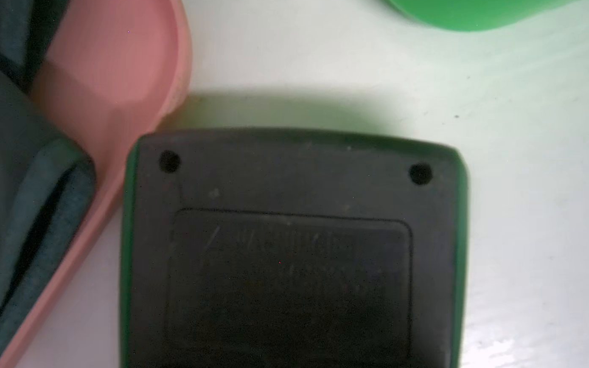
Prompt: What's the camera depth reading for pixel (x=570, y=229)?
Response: 0.085 m

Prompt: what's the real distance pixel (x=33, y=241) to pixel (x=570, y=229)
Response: 0.150 m

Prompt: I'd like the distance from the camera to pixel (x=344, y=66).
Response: 0.088 m

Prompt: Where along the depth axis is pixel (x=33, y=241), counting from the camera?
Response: 0.073 m

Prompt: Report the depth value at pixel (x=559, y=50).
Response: 0.085 m

